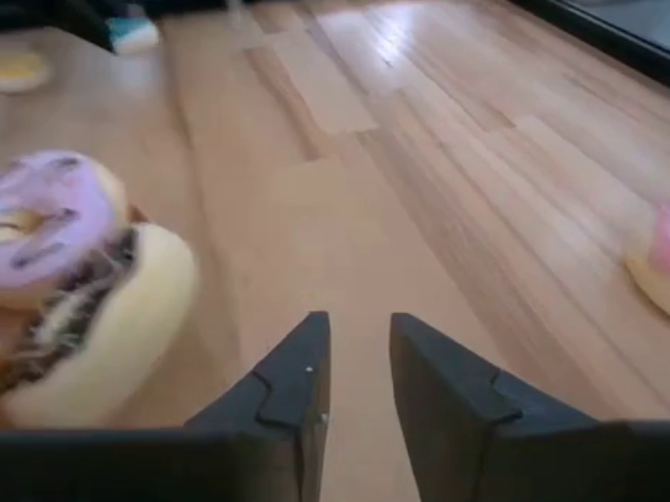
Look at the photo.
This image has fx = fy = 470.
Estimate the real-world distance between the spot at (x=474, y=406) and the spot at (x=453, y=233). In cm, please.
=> 21.0 cm
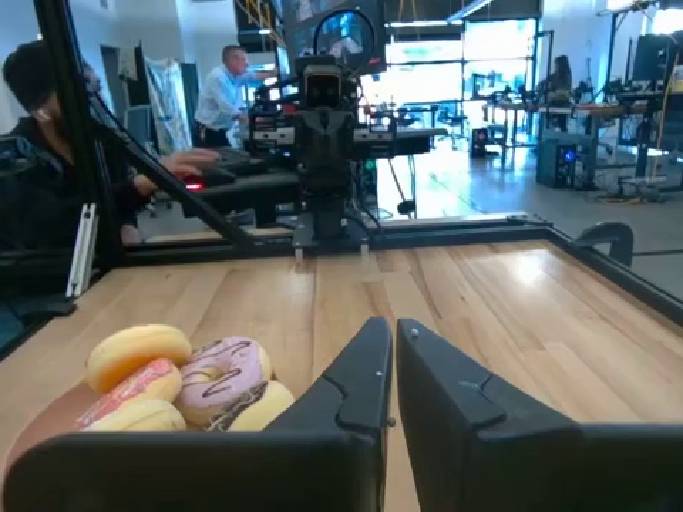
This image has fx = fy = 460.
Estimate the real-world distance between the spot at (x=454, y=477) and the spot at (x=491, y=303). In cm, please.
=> 51.6 cm
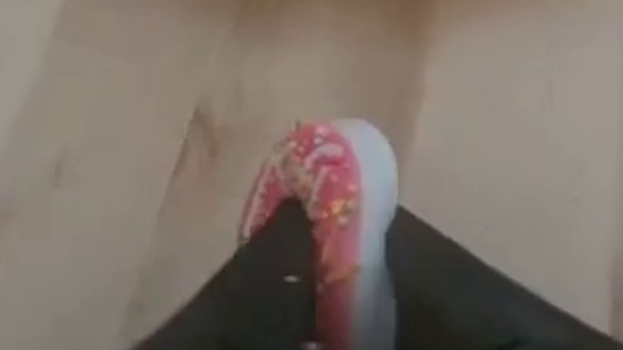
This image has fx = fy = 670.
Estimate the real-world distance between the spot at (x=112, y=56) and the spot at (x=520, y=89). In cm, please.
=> 9.9 cm
